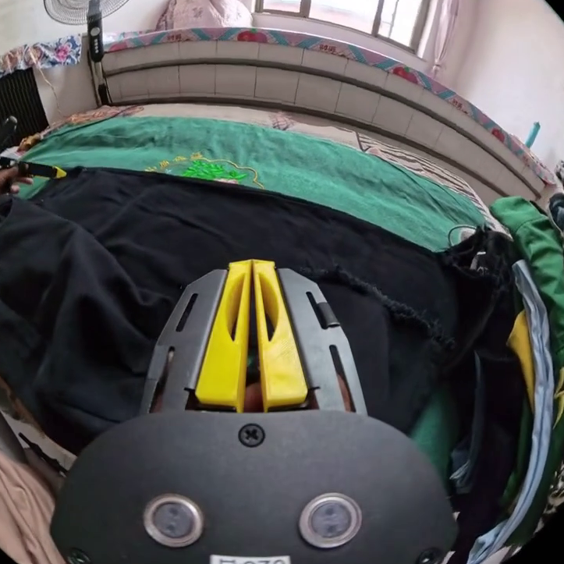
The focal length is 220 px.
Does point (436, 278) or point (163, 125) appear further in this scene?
point (163, 125)

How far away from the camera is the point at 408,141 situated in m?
1.312

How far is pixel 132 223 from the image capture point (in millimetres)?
364

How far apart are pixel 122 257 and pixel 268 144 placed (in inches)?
20.94

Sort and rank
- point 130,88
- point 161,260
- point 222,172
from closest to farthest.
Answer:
point 161,260
point 222,172
point 130,88

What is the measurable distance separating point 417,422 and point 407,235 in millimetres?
399

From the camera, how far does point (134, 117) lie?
0.663m

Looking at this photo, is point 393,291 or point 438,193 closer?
point 393,291

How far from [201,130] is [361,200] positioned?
1.845ft

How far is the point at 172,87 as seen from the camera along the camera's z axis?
1074 mm

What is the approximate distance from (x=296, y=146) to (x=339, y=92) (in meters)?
1.007

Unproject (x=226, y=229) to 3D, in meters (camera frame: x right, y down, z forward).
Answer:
(-0.102, -0.097, 0.393)

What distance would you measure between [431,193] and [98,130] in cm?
130.6

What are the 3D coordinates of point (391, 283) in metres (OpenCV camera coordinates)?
(0.205, 0.004, 0.391)

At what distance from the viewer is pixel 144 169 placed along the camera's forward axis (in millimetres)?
474

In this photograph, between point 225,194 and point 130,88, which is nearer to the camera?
point 225,194

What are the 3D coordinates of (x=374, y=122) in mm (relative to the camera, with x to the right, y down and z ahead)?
(674, -1099, 1244)

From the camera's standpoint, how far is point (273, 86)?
1112 mm

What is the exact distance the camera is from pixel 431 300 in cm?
39.0

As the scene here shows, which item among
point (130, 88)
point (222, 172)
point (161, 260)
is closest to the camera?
point (161, 260)

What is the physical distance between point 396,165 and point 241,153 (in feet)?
1.778

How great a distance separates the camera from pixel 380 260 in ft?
1.358

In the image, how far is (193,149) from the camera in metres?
0.552
